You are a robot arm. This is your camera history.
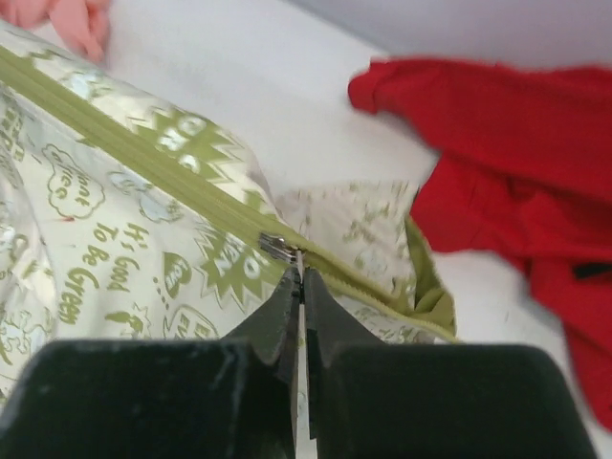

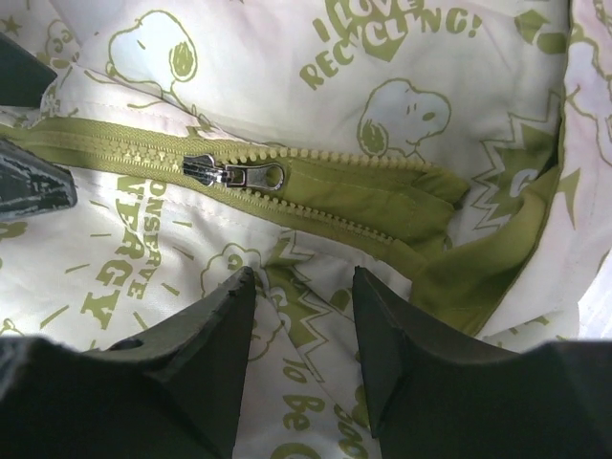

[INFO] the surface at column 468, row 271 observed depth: 11.3 cm
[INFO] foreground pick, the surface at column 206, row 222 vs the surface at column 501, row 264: The surface at column 501, row 264
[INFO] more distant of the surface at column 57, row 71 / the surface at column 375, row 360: The surface at column 57, row 71
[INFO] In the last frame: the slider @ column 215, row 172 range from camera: 12.9 cm
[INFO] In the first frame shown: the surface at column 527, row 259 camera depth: 42.7 cm
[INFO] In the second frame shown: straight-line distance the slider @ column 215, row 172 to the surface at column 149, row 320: 5.5 cm
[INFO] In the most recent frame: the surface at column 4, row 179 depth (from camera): 11.0 cm
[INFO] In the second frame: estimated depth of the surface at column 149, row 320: 12.4 cm
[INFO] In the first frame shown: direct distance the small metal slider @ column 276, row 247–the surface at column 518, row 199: 37.2 cm
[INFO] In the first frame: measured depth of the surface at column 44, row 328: 24.8 cm
